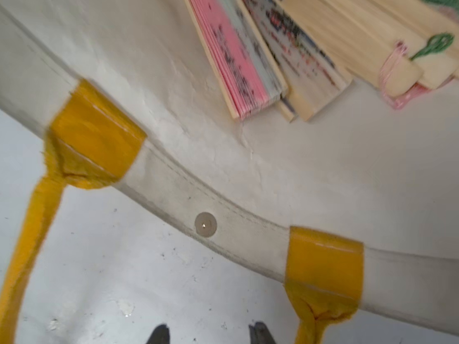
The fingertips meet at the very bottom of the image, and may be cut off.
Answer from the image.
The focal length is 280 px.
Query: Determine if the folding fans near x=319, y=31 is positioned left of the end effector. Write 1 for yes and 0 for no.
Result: 0
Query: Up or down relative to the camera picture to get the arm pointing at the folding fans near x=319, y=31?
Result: up
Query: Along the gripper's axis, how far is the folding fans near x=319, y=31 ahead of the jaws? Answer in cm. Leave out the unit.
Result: 14.6
